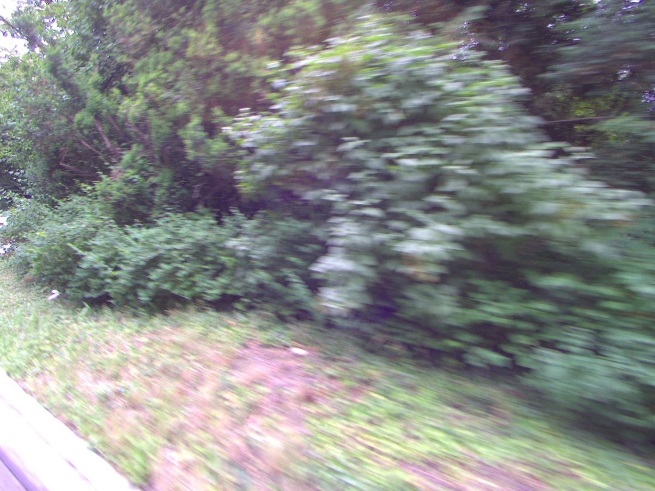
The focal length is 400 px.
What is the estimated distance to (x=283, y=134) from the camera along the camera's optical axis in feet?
10.9

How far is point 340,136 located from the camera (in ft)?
9.58

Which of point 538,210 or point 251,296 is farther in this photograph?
point 251,296

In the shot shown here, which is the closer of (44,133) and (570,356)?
(570,356)

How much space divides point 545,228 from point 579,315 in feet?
1.99

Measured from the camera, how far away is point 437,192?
2865 mm

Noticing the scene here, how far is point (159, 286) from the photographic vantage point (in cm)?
419

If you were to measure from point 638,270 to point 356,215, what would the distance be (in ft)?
5.62

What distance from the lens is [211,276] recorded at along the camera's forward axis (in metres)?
4.07

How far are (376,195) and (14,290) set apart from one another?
6.52 meters

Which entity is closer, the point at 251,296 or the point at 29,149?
the point at 251,296

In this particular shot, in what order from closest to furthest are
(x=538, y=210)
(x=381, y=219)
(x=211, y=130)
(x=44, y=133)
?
(x=538, y=210) → (x=381, y=219) → (x=211, y=130) → (x=44, y=133)

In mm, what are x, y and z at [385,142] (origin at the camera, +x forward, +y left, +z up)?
(2756, -395, 668)

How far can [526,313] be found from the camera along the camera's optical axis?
2.57 meters

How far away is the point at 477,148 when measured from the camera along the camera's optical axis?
8.13 ft

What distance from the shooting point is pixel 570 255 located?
2.80 metres

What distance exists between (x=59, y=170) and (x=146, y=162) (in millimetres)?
2329

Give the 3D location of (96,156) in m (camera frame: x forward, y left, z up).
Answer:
(5.92, 3.37, 1.24)

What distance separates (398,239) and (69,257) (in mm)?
4779

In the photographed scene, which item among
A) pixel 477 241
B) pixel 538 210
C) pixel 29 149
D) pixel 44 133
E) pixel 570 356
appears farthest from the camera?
pixel 29 149

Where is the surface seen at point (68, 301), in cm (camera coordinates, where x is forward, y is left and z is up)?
(576, 372, -77)

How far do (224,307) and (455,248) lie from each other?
9.59 ft

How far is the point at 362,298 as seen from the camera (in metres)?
2.58
